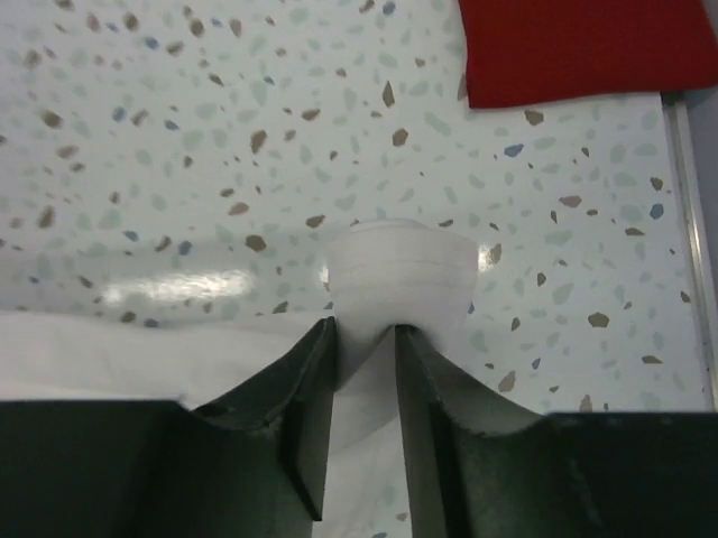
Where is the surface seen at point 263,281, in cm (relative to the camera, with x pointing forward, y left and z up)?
(42.5, 10.1, -0.6)

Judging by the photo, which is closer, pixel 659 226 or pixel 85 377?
pixel 85 377

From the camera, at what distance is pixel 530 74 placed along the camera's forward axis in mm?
406

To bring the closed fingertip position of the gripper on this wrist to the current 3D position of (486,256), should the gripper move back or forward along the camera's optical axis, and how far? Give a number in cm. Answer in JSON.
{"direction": "forward", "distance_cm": 26.7}

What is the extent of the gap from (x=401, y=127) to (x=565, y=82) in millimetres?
158

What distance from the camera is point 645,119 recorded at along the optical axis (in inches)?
16.47

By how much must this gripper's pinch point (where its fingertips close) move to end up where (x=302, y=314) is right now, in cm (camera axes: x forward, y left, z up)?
(27.1, 6.1, -1.9)

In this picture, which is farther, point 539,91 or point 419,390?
point 539,91

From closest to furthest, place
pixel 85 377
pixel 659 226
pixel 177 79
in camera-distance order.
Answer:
1. pixel 85 377
2. pixel 659 226
3. pixel 177 79

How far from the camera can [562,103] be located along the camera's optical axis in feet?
1.39

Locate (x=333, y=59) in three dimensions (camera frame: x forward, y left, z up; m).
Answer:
(0.438, 0.034, 0.216)

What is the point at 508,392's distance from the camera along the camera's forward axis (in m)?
0.41

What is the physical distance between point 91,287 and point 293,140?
9.72 inches

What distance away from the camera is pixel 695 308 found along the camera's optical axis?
41.0 cm

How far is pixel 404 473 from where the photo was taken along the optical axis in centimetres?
40.5

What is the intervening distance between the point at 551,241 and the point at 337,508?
1.046 feet

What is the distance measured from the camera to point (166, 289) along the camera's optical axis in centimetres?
42.9

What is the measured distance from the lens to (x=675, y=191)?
16.68 inches

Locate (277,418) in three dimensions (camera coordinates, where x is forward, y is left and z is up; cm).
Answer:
(6.8, 1.4, -2.2)

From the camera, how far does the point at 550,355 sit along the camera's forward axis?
16.00 inches

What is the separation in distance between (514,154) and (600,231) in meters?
0.11

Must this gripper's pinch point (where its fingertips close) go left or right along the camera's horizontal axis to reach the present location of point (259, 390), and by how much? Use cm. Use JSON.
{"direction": "left", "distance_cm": 2.0}

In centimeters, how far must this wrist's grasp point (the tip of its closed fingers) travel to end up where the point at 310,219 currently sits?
29.2

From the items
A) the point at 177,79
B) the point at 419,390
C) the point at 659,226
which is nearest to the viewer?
the point at 419,390

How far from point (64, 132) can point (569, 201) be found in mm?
508

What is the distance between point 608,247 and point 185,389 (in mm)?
407

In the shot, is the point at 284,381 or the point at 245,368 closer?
the point at 284,381
